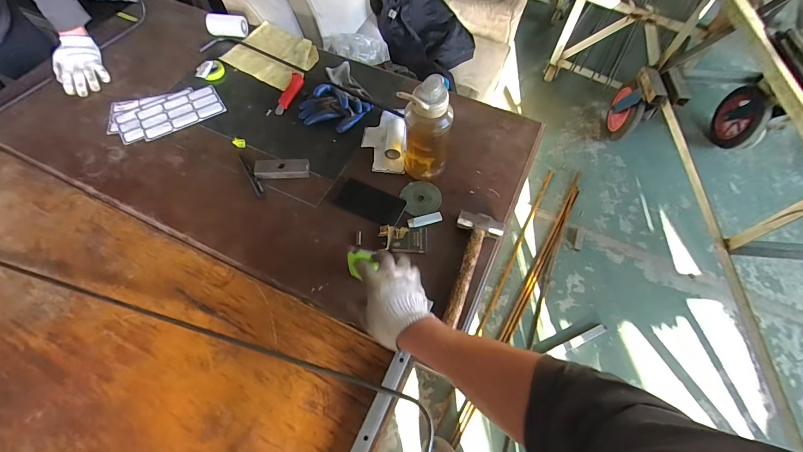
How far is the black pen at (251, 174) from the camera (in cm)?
82.7
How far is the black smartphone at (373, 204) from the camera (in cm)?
79.9
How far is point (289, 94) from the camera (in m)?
0.958
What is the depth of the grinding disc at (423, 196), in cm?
80.5
